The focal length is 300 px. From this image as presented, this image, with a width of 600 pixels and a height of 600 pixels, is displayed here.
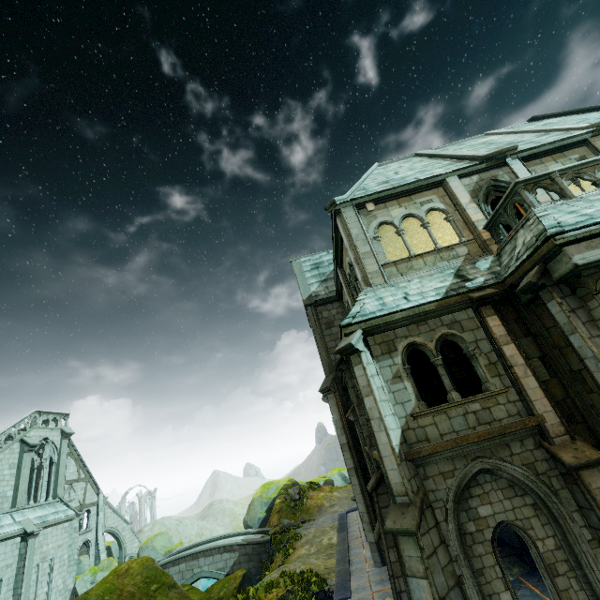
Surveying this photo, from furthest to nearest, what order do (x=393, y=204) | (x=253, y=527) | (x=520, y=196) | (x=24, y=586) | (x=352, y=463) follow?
1. (x=253, y=527)
2. (x=24, y=586)
3. (x=352, y=463)
4. (x=393, y=204)
5. (x=520, y=196)

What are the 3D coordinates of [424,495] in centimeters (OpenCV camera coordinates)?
(290, 457, 701)

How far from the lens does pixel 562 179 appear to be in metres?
8.84

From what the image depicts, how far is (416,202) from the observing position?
12.0 m

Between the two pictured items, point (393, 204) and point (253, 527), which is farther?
point (253, 527)

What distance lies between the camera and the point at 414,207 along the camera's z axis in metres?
12.0

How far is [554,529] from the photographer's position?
6.80m

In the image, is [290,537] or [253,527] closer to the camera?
[290,537]

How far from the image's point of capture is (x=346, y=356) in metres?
8.66

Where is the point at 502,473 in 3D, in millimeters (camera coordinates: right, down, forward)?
(4938, 4250, 7332)

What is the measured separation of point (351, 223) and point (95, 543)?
38.8m

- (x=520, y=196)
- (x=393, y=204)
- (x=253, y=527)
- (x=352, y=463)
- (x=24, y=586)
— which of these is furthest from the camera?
(x=253, y=527)

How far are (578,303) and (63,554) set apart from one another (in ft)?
110

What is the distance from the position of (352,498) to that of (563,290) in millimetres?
30403

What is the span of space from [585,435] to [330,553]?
1655cm

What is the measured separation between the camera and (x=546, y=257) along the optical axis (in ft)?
23.4

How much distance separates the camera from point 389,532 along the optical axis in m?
6.71

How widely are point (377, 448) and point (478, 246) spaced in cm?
800

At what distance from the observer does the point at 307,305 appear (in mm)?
20219

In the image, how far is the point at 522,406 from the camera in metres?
7.66

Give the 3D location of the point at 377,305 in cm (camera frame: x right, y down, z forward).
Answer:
(243, 16, 943)

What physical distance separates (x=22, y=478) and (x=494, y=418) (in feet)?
96.5

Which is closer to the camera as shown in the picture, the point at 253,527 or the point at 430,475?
the point at 430,475
